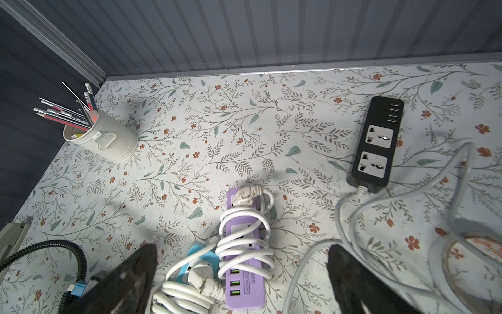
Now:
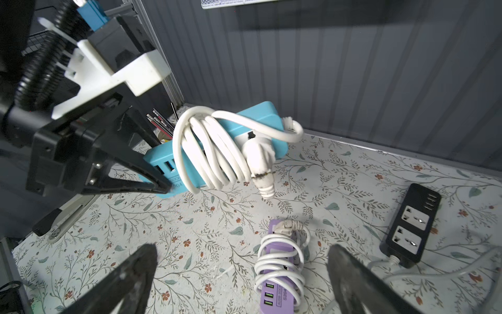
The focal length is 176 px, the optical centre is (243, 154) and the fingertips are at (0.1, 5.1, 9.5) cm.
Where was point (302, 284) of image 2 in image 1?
[271, 256]
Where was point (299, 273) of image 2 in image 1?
[267, 245]
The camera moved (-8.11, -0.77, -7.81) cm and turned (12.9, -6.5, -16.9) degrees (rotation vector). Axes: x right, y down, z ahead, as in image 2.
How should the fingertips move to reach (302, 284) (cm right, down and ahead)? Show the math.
In image 1: (271, 256)
Lens distortion: small
Corrected for the turn = (271, 256) rotated by (-12.9, 6.5, 16.9) degrees = (255, 328)
Parallax in x = 255 − 302 = -47 px
Pixels from centre = 255 − 243 = 12 px
Depth = (focal length × move right − pixels from centre × move ahead) / parallax = (176 × (-8.11) − 12 × (-7.81)) / (-47) = (-1427.36 − (-93.72)) / (-47) = -1333.64 / (-47) = 28.4 cm
Right of the camera ≈ 9.6 cm
Down from the camera ≈ 19.7 cm
From the fingertips = (right, down, depth) − fingertips = (9.6, 19.7, 28.4) − (0.1, 5.1, 9.5) = (9.5, 14.6, 18.9) cm
Between the fingers? no
